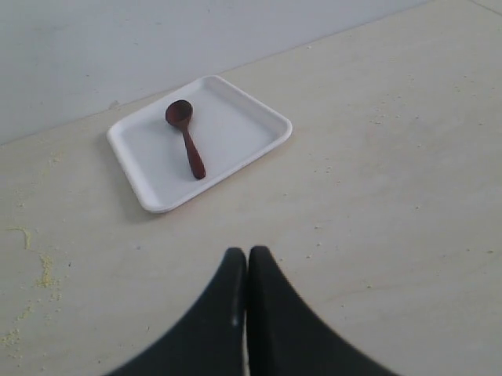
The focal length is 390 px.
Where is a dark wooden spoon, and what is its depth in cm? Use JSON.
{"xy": [180, 110], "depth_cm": 56.5}
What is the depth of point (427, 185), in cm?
34.5
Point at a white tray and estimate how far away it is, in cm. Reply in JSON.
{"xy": [234, 128], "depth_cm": 51.0}
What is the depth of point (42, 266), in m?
0.412
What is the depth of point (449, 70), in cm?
47.2
